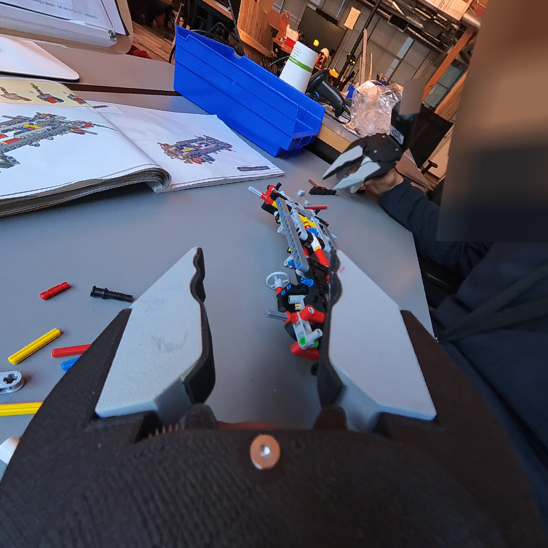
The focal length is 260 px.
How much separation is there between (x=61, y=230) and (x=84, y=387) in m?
0.18

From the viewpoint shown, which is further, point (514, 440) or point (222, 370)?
point (514, 440)

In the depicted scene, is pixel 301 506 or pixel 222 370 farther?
pixel 222 370

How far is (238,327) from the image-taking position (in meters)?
0.20

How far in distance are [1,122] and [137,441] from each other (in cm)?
31.4

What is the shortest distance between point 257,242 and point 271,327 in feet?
0.37

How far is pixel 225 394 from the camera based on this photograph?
0.538ft

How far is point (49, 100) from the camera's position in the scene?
271mm

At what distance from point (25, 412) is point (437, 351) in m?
0.17

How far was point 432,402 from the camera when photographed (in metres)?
0.06

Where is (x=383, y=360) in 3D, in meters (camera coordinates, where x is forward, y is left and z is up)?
(0.073, -0.031, -0.024)

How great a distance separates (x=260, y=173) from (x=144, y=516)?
433 mm

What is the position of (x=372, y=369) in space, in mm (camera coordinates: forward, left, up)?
(70, -27, -26)

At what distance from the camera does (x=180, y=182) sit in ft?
0.98

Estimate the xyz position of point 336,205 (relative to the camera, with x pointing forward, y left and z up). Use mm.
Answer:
(493, -119, 132)

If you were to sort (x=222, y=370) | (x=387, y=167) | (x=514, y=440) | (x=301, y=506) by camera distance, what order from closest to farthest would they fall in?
(x=301, y=506), (x=222, y=370), (x=514, y=440), (x=387, y=167)

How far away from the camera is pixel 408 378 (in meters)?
0.07

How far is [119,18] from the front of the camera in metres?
0.35

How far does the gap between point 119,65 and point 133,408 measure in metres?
0.67

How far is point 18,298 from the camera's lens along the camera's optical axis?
147 millimetres

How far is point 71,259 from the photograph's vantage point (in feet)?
0.58

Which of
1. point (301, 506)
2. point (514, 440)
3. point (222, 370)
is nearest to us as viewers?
point (301, 506)

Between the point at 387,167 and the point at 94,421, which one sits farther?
the point at 387,167
